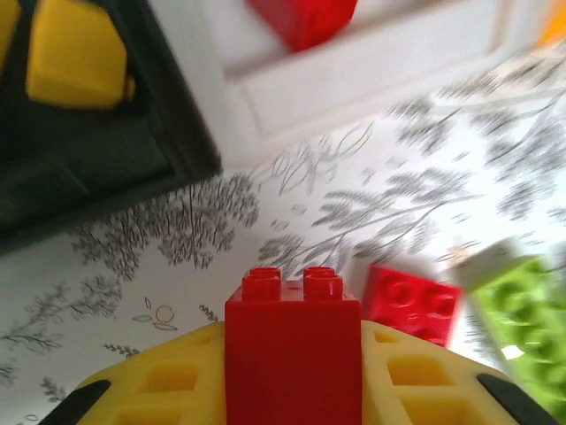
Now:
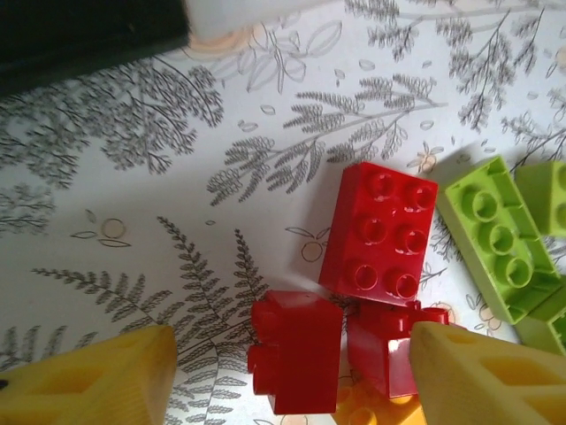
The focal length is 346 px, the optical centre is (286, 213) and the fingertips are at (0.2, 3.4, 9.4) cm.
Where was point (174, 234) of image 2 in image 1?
[213, 320]
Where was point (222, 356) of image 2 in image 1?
out of view
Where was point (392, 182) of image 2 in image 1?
[410, 290]
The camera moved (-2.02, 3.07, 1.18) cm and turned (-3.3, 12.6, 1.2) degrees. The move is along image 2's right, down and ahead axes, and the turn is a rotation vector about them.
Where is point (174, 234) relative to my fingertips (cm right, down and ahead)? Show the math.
In image 1: (213, 320)
Lens distortion: small
Corrected for the turn = (213, 320) rotated by (3.3, -12.6, -1.2) degrees = (133, 308)
Parallax in y = 308 − 234 = 74 px
Pixels from centre = 308 − 213 = 95 px
Depth = (focal length × move down − pixels from centre × move ahead) / parallax = (346 × 3.07 − 95 × 1.18) / 74 = (1062.22 − 112.1) / 74 = 950.12 / 74 = 12.8 cm
Right of the camera = (x − centre x) × depth / focal length = (174 − 286) × 12.8 / 346 = -4.1 cm
Down from the camera = (y − centre y) × depth / focal length = (234 − 213) × 12.8 / 346 = 0.8 cm
From the fingertips = (right, down, depth) − fingertips = (-4.1, 0.8, 12.8) − (0.2, 3.4, 9.4) = (-4.3, -2.6, 3.4) cm
If I closed now, would that point be between the fingertips? no
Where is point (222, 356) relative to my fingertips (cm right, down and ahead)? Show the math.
In image 1: out of view, so can't triangulate
Depth by eye ≈ 12.7 cm
Right of the camera = (x − centre x) × depth / focal length = (222 − 286) × 12.7 / 346 = -2.3 cm
Down from the camera = (y − centre y) × depth / focal length = (356 − 213) × 12.7 / 346 = 5.2 cm
From the fingertips = (right, down, depth) − fingertips = (-2.3, 5.2, 12.7) − (0.2, 3.4, 9.4) = (-2.5, 1.8, 3.3) cm
If I closed now, would that point be between the fingertips? no
